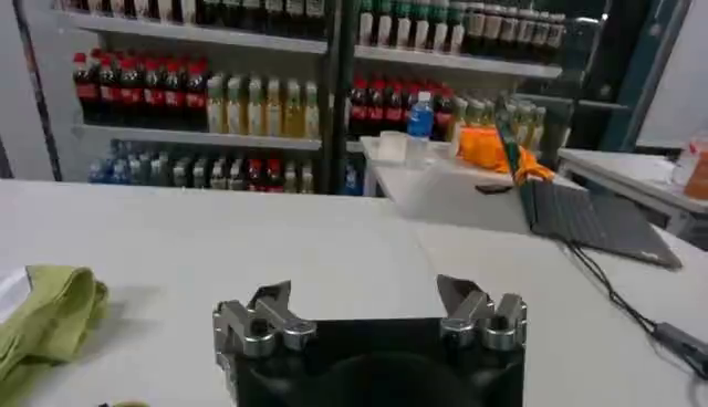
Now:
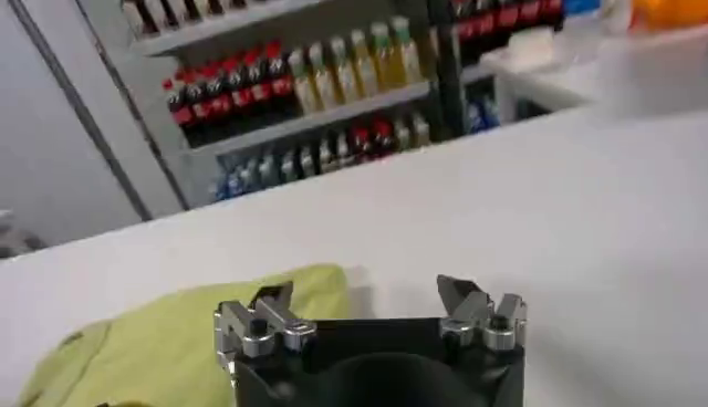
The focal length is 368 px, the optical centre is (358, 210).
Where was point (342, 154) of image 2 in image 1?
[232, 175]
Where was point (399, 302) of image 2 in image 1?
[185, 283]
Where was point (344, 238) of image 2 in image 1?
[174, 237]
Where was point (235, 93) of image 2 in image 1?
[147, 90]
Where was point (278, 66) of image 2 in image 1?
[196, 82]
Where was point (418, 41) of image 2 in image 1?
[321, 107]
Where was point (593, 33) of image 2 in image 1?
[422, 151]
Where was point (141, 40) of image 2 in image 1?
[67, 10]
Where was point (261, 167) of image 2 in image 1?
[153, 163]
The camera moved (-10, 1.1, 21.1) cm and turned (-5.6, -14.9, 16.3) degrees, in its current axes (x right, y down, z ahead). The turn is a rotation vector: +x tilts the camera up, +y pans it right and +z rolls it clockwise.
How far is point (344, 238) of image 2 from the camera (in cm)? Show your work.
Same point in image 1: (174, 237)
Lens distortion: small
Corrected for the turn = (174, 237) rotated by (5.6, 14.9, -16.3) degrees = (290, 234)
Disparity in x = 290 - 344 = -54 px
Pixels from centre = 290 - 358 = -68 px
Depth = (focal length * move right - pixels from centre * move ahead) / disparity = (368 * (-10) - (-68) * 21.1) / (-54) = (-3680 - (-1434.8)) / (-54) = -2245.2 / (-54) = 41.6 cm
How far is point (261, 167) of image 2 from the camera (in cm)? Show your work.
Same point in image 1: (153, 163)
Lens distortion: small
Corrected for the turn = (153, 163) rotated by (5.6, 14.9, -16.3) degrees = (253, 175)
Disparity in x = 253 - 261 = -8 px, too small to triangulate
Estimated depth ≈ 133.9 cm
